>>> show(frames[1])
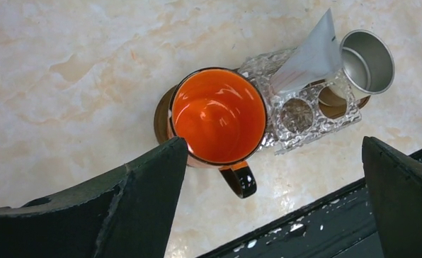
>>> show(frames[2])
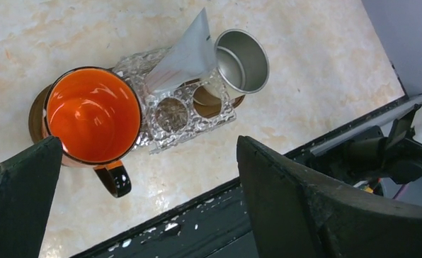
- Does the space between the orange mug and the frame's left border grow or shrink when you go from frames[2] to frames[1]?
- Grow.
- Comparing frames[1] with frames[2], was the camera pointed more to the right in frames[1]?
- No.
